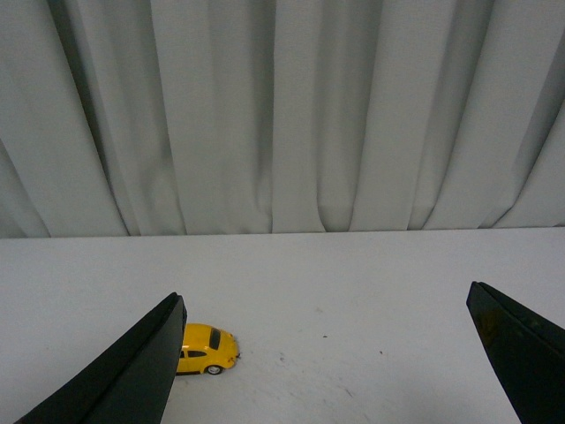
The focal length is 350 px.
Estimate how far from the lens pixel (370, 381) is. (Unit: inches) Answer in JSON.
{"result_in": 14.0}
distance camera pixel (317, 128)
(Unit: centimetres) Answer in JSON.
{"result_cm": 47.3}
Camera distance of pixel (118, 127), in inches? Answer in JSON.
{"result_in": 18.2}
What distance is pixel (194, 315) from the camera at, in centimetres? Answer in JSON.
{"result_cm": 43.7}
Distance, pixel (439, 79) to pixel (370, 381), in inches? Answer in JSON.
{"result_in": 14.2}
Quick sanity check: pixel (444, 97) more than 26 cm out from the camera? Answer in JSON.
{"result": true}
